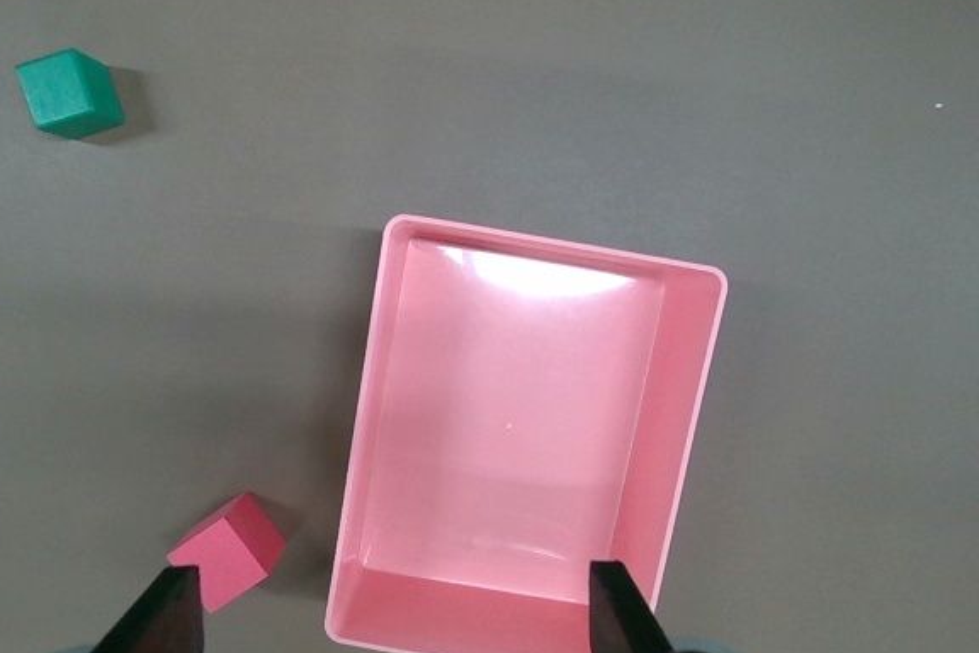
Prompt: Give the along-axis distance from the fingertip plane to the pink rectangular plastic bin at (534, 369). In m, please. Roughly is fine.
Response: 0.39

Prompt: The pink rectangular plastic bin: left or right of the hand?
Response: right

